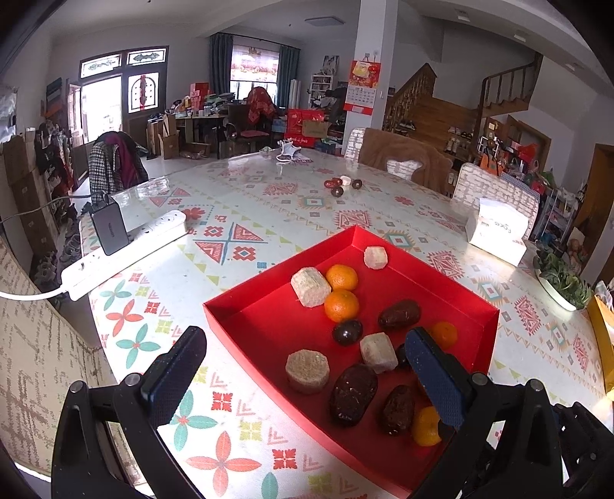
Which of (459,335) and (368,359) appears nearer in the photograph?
(368,359)

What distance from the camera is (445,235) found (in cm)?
42.4

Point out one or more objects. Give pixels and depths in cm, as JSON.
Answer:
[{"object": "charger", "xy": [122, 241], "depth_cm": 24.4}, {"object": "red tray", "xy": [268, 326], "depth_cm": 21.8}, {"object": "tissue box", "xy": [497, 230], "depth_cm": 36.1}]

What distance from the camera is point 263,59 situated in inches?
180.65

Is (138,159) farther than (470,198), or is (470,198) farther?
(138,159)

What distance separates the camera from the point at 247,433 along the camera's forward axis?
0.451ft

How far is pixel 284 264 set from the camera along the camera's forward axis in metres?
0.249

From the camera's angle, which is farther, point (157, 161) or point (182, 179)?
point (157, 161)

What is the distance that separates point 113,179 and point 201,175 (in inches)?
22.94

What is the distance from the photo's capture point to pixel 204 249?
1.018ft

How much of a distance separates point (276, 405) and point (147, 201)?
48.5 centimetres

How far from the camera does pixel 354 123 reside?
2.351m

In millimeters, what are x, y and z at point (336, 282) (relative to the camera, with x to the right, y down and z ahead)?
(31, 25, 241)

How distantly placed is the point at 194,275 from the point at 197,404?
161 mm

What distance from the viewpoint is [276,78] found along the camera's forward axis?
5.241 metres

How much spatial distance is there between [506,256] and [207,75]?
6.099 m

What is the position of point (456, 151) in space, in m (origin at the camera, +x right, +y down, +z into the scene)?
(2.146, -1.529, 2.621)

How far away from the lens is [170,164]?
306.7 centimetres
